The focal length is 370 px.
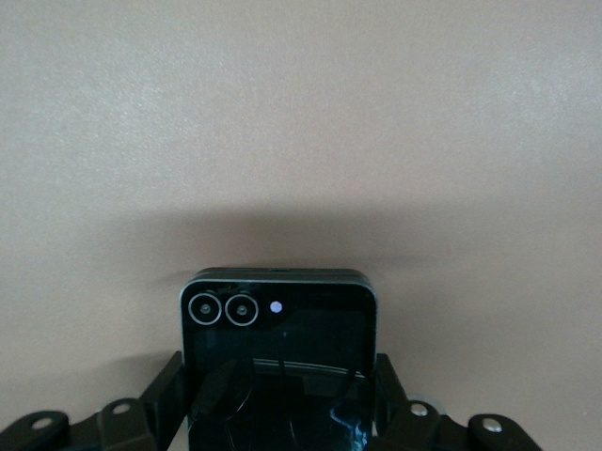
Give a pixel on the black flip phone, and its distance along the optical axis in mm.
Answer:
(278,367), 132 mm

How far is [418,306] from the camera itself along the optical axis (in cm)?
17.1

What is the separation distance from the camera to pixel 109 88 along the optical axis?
0.465 ft

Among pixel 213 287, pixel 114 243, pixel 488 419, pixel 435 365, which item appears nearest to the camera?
pixel 488 419

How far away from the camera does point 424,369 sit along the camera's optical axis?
0.18 metres

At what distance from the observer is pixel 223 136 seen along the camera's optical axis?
0.497 ft

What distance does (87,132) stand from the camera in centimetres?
14.2

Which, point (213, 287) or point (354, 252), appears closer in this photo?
point (213, 287)

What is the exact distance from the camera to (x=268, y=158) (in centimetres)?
15.6

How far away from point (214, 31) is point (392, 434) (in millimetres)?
155

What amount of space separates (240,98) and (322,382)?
11.5 centimetres

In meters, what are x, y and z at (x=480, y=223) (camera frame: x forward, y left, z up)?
(0.168, -0.082, 0.003)

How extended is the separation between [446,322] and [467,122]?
0.305 ft

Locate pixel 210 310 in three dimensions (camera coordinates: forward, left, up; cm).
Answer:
(13.0, 3.3, -2.9)

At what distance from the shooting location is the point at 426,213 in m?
0.17

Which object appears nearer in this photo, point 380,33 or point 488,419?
point 488,419

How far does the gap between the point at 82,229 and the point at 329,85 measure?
0.12 metres

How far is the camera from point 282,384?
13.3cm
